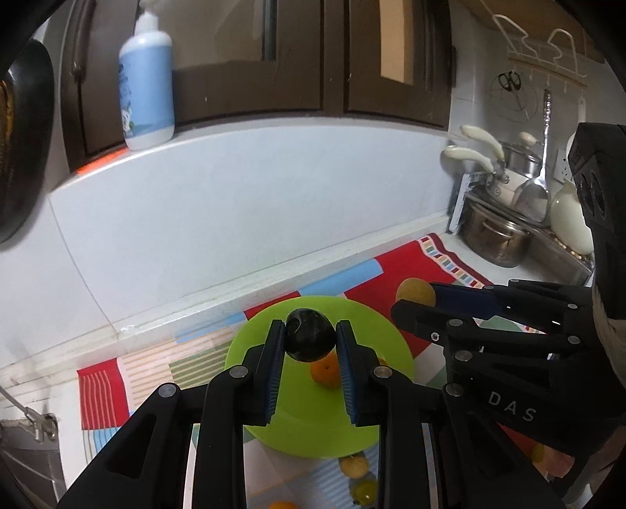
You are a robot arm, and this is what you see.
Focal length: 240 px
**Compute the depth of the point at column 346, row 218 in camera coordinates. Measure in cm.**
36.2 centimetres.

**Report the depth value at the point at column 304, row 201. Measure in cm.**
30.6 centimetres.

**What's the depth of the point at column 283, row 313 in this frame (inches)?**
12.6 inches.

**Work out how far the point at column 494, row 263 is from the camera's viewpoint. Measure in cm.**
44.5 centimetres.

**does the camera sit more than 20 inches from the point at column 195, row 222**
No.

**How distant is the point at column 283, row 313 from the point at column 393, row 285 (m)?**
0.191 metres.

